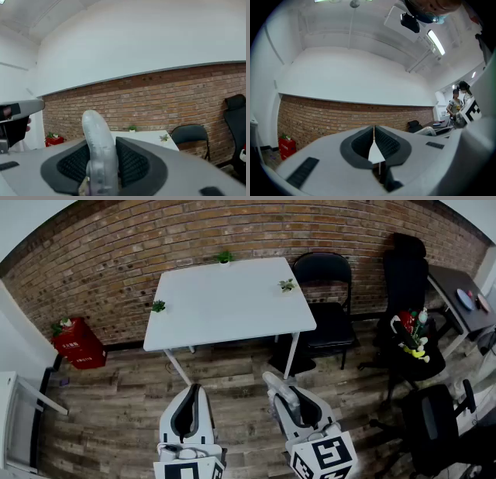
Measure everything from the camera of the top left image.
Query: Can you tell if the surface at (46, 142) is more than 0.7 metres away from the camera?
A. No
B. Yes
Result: B
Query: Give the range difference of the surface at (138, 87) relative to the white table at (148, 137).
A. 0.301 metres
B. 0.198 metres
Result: B
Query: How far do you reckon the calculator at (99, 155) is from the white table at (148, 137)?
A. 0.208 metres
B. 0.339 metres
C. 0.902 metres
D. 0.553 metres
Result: C
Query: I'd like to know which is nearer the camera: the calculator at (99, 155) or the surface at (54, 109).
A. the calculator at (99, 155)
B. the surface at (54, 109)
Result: A
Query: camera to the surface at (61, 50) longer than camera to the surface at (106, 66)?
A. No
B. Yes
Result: B
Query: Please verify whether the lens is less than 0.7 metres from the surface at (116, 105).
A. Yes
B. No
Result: B
